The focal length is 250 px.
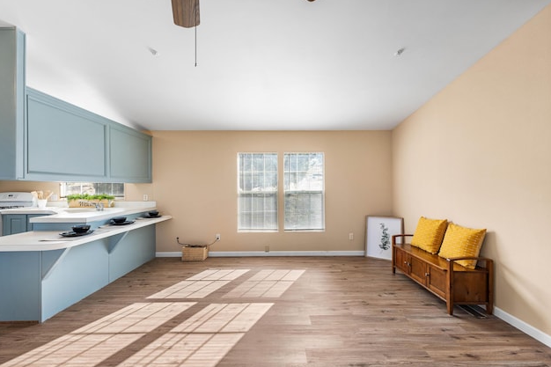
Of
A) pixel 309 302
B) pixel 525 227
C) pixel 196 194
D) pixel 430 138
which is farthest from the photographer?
pixel 196 194

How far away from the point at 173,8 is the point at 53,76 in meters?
2.59

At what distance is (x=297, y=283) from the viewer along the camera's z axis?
3.48 metres

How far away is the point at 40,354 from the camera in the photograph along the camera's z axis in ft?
6.67

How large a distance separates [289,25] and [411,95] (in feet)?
7.39

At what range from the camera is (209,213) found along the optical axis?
16.0 ft

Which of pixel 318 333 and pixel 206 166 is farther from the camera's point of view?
pixel 206 166

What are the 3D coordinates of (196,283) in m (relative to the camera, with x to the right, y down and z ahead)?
(-1.12, 1.43, 3.51)

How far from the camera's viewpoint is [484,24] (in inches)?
88.6

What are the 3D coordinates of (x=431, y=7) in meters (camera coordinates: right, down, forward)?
(1.34, -1.51, 2.10)

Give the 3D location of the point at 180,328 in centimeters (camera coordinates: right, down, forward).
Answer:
(-92, 141, 239)

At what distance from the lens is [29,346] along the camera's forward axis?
2.14 meters

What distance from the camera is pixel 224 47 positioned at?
259cm

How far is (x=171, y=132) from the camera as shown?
491 cm

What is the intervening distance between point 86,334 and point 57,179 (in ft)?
5.80

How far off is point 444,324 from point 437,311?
0.88 ft

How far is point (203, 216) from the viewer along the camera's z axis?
489 cm

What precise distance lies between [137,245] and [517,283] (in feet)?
16.6

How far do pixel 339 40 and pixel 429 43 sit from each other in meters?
0.93

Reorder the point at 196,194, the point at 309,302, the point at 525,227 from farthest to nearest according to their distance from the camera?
the point at 196,194 → the point at 309,302 → the point at 525,227

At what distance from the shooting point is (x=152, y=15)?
2.19m

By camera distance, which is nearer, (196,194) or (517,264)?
(517,264)

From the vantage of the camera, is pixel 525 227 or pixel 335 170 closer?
pixel 525 227
